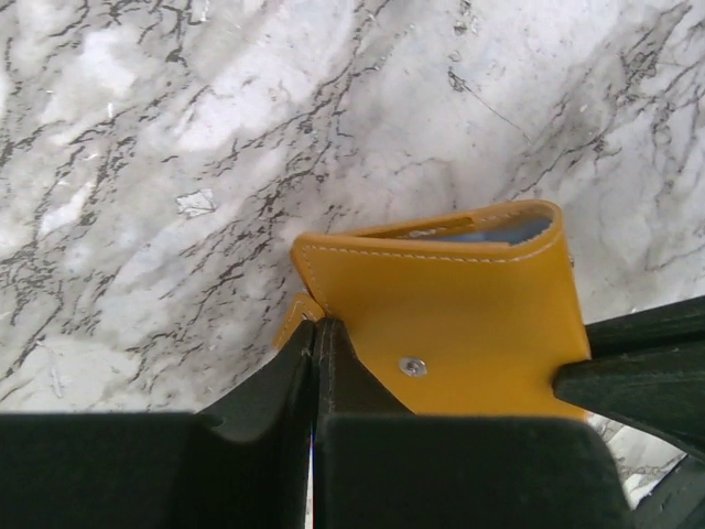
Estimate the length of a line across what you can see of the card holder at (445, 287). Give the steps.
Real size ≈ 8.1 cm
Edges: (294, 302), (578, 310)
Apparent size = √((578 − 294)² + (310 − 302)²) = 284 px
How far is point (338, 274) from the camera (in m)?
0.130
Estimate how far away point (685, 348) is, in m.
0.110
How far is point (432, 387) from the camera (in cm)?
14.8
